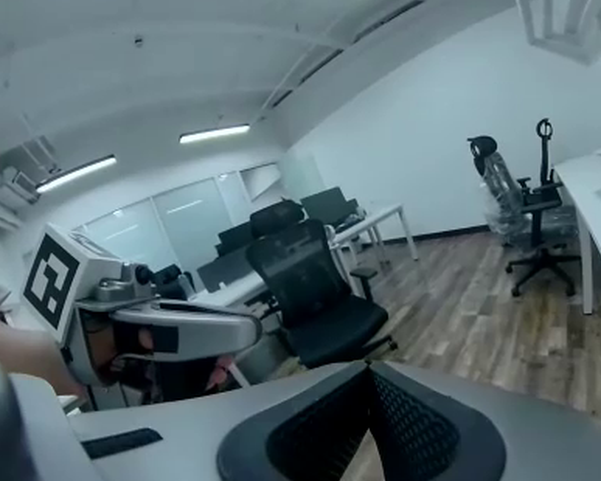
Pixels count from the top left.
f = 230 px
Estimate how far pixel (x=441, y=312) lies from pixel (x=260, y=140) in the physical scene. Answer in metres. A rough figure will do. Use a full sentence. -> The vector from pixel (x=260, y=140) to pixel (x=441, y=312) has a length of 4.7 metres.
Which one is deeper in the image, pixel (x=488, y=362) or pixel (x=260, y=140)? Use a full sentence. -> For pixel (x=260, y=140) versus pixel (x=488, y=362), the deeper object is pixel (x=260, y=140).
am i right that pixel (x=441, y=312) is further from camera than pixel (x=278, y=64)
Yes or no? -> No.
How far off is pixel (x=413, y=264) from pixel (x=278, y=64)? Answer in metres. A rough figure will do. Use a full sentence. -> A straight line from pixel (x=278, y=64) to pixel (x=413, y=264) would be 3.7 metres long.
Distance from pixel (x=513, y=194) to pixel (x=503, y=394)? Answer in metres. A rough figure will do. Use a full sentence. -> The estimated distance from pixel (x=513, y=194) to pixel (x=503, y=394) is 1.8 metres.
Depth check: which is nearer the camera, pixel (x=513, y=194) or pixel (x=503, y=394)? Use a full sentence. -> Of the two, pixel (x=513, y=194) and pixel (x=503, y=394), the one nearest the camera is pixel (x=503, y=394).
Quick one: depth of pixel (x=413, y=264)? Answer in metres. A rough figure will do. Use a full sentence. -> From the viewpoint of this photo, pixel (x=413, y=264) is 2.6 metres away.
